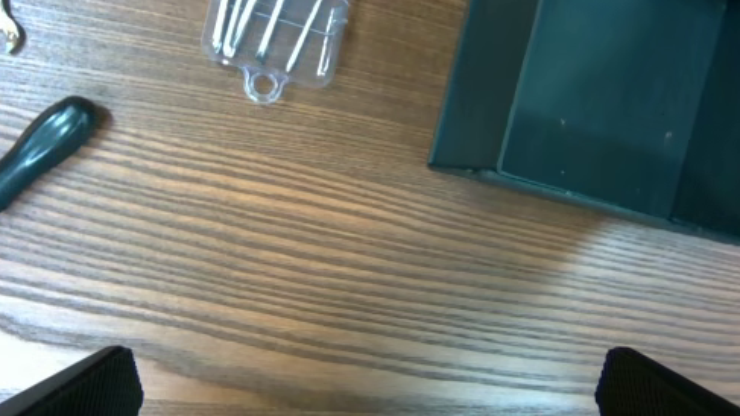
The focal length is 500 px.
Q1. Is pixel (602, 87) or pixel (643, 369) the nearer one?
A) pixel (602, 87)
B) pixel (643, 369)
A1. B) pixel (643, 369)

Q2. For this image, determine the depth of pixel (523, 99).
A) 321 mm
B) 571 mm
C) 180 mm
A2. A) 321 mm

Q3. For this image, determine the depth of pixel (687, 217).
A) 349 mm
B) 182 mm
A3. A) 349 mm

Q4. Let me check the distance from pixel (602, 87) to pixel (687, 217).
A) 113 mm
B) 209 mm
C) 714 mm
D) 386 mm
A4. A) 113 mm

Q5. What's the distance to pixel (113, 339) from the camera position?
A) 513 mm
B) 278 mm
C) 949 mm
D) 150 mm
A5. B) 278 mm

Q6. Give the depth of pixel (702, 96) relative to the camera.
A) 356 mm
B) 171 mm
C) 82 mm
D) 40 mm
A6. A) 356 mm

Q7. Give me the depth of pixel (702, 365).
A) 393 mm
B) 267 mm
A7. A) 393 mm

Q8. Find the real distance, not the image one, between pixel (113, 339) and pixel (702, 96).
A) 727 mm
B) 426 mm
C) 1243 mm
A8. B) 426 mm

